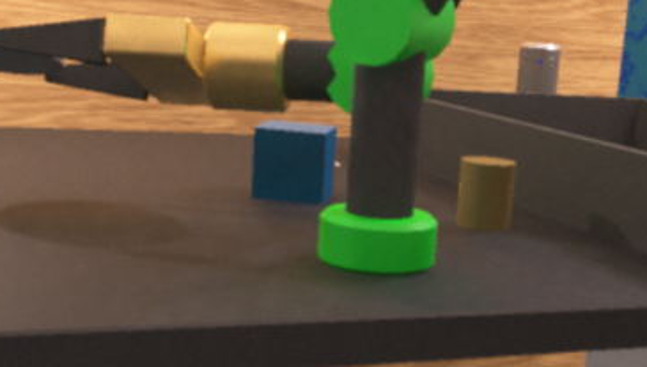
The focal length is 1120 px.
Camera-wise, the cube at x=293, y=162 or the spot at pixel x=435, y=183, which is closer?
the cube at x=293, y=162
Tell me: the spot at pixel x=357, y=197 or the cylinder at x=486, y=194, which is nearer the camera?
the spot at pixel x=357, y=197
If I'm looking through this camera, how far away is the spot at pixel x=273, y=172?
38.0 inches
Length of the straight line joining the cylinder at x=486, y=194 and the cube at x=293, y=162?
6.8 inches
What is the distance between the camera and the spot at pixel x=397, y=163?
28.7 inches
